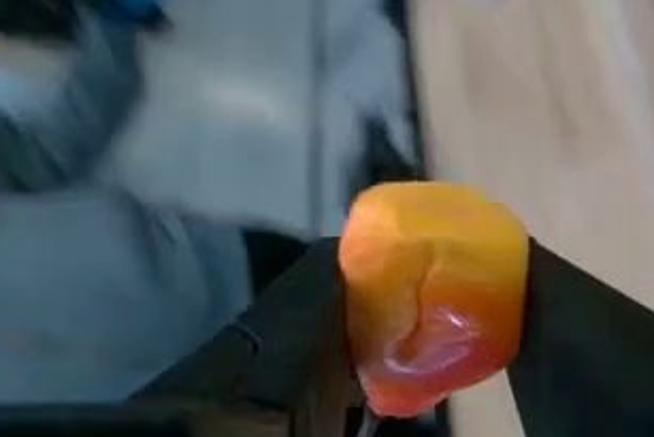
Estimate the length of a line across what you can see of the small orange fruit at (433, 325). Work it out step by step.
Actual size ~ 3.2 cm
Endpoints: (433, 182), (433, 406)
Size in pixels = 406 - 182 = 224 px
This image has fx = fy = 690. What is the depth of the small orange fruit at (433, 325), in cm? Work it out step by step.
Distance from the camera = focal length * actual size / size in pixels = 690 * 3.2 / 224 = 9.9 cm
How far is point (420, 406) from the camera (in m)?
0.099
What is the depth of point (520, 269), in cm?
9.0
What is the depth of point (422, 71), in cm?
49.3
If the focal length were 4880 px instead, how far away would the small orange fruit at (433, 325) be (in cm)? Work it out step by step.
Distance from the camera = focal length * actual size / size in pixels = 4880 * 3.2 / 224 = 69.7 cm
